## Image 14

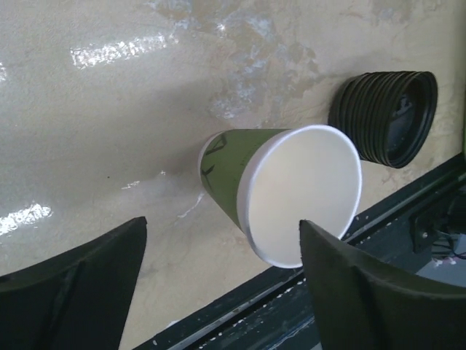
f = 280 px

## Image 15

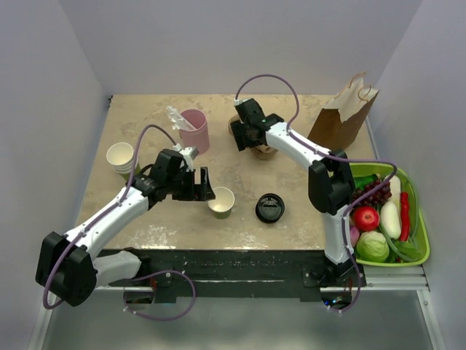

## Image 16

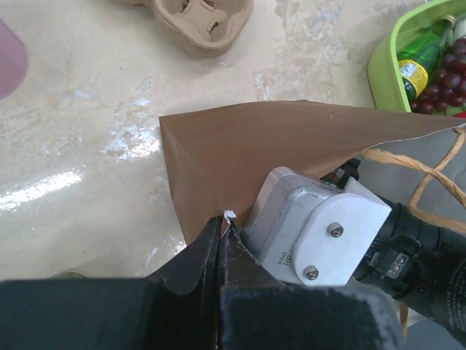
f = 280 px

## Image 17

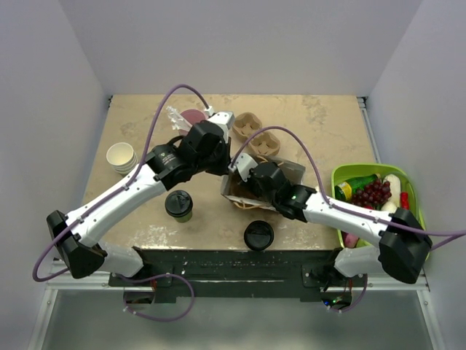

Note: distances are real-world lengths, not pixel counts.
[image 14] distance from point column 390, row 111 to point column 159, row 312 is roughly 11 in
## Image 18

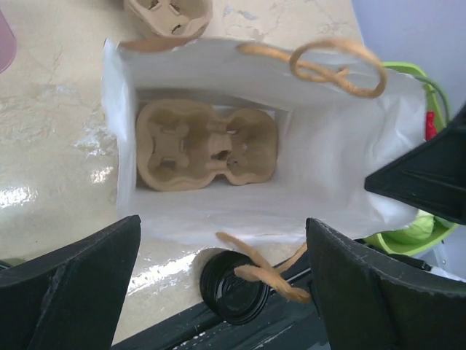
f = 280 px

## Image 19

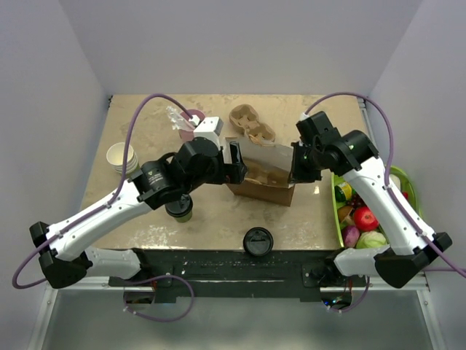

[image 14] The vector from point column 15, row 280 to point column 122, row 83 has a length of 7 in.
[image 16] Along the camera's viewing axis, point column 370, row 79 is 19 in out.
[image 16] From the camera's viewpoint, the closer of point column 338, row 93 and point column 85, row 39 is point column 85, row 39.
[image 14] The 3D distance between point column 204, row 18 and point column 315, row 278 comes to 8 in.
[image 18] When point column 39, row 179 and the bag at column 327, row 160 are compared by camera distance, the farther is point column 39, row 179.
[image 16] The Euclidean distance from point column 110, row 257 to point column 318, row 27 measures 18 in.
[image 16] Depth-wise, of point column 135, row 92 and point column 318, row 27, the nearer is point column 135, row 92.
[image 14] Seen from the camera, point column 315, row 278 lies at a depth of 5 in.
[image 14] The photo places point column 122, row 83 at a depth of 8 in.
